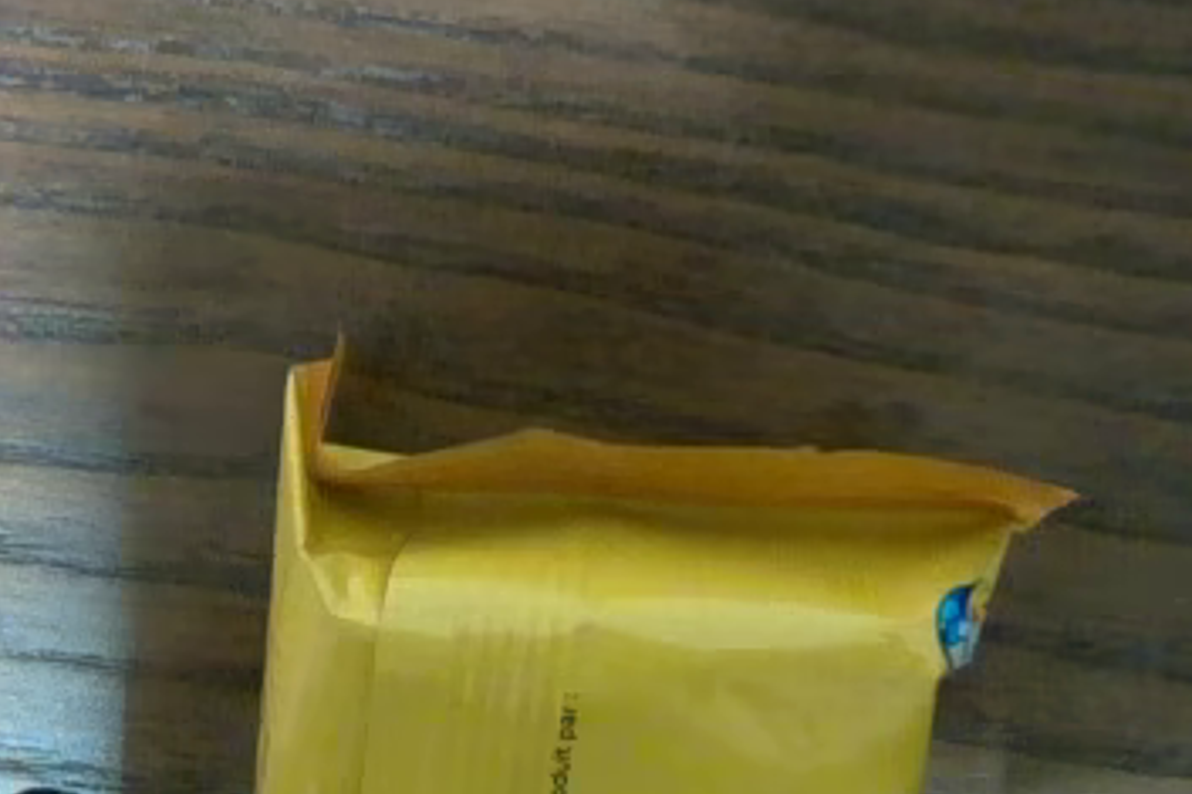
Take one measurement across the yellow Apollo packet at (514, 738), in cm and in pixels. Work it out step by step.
Real size ≈ 4.9 cm
Edge pixels: (265, 716), (921, 776)
Size in the image = √((921 − 265)² + (776 − 716)²) = 659 px
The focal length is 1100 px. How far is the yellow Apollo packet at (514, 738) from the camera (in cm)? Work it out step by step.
Depth = focal length × real size ÷ size in the image = 1100 × 4.9 ÷ 659 = 8.2 cm
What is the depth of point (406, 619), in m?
0.079
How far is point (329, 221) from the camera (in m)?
0.098
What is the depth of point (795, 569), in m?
0.082
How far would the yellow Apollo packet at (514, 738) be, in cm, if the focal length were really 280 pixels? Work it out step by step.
Depth = focal length × real size ÷ size in the image = 280 × 4.9 ÷ 659 = 2.1 cm
